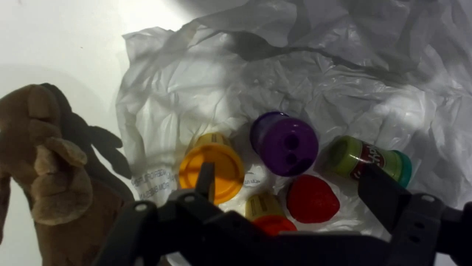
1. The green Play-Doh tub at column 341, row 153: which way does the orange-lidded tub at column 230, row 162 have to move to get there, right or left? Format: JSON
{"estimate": "right"}
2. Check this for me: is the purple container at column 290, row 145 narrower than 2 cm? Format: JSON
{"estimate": false}
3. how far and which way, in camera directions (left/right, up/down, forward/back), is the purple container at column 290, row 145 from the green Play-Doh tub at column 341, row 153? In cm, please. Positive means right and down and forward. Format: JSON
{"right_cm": -5.4, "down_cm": -0.9, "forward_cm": -4.4}
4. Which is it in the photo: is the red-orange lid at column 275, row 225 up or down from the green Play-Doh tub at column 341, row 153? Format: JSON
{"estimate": "down"}
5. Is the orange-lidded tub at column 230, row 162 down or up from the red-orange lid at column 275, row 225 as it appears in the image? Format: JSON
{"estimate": "up"}
